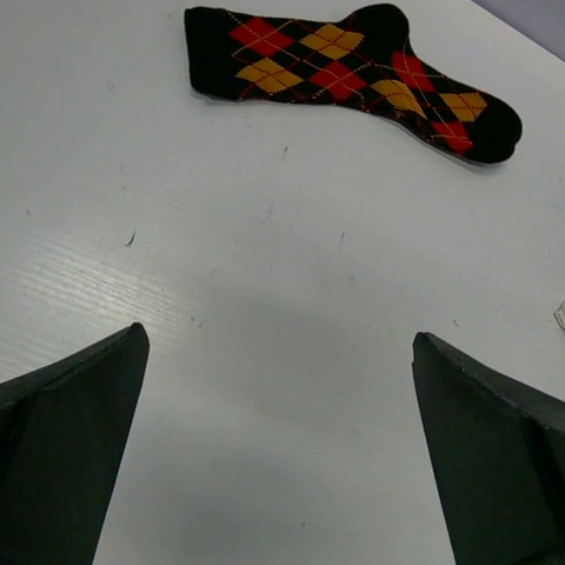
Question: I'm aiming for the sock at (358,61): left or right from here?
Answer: Right

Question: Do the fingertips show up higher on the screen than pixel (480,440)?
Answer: Yes

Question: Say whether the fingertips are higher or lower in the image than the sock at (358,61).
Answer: Lower

